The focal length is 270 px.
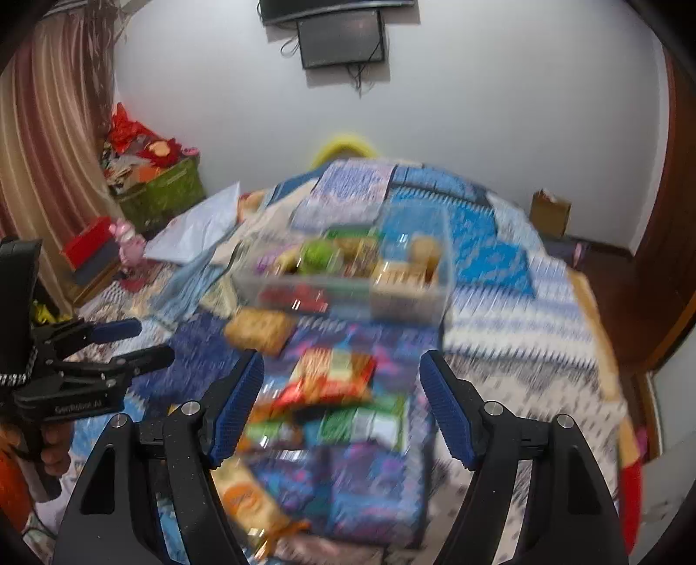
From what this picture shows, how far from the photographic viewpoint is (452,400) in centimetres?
7.9

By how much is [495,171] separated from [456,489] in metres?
1.470

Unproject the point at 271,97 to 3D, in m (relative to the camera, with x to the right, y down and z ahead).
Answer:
(-0.367, -1.020, 1.136)

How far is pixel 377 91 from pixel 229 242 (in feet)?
3.573

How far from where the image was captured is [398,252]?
0.391 metres

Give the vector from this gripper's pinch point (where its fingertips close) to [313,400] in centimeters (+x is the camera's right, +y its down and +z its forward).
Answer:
(-2.2, 5.1, 6.7)

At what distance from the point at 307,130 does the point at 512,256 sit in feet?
4.164

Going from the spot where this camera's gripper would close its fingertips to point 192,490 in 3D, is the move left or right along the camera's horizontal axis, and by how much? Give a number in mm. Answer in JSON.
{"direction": "left", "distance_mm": 36}

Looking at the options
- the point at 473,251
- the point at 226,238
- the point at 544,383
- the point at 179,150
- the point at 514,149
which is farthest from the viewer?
the point at 179,150

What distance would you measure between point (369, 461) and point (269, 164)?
5.163 ft

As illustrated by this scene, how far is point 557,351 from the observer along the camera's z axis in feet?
0.753

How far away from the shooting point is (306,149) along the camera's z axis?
1.327 meters

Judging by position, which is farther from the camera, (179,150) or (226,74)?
(179,150)

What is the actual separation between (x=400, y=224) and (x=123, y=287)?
0.922 m

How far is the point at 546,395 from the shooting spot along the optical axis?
0.624 feet

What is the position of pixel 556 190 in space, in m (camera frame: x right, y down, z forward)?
(1.238, -0.560, 1.093)

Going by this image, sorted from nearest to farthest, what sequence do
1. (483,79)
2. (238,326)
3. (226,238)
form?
(238,326) < (226,238) < (483,79)

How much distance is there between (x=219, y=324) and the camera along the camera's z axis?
365 millimetres

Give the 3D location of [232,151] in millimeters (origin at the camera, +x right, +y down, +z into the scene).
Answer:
(-655, -832, 1397)

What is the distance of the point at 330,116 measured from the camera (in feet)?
3.856

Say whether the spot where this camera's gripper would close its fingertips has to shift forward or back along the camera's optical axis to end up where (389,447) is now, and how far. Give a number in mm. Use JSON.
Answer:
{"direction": "forward", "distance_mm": 59}

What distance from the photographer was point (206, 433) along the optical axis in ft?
0.212

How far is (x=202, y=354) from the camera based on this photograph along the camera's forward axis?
0.313 meters

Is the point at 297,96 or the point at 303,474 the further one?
the point at 297,96

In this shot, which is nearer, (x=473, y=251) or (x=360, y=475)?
(x=360, y=475)

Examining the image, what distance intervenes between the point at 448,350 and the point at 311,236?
12.10 inches

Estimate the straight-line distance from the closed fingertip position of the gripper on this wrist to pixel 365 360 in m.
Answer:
0.131
